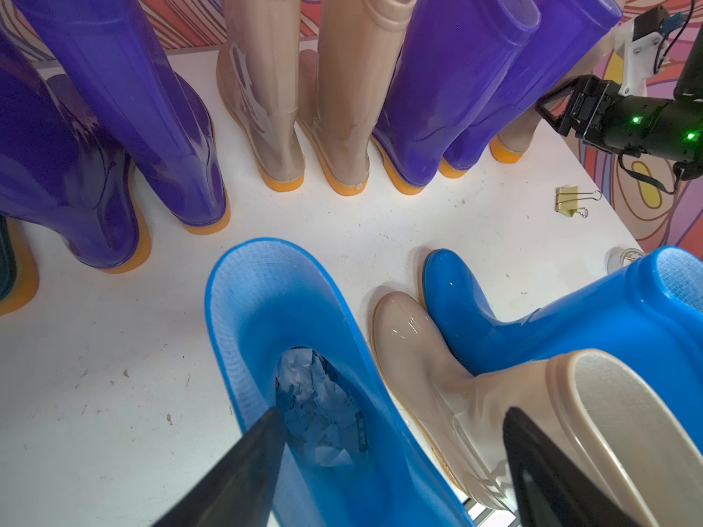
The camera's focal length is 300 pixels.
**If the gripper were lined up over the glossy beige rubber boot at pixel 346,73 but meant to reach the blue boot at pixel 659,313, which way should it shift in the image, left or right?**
right

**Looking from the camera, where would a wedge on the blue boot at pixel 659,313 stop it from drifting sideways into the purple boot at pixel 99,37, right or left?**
left

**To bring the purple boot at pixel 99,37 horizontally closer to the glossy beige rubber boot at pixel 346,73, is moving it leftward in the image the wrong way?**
yes

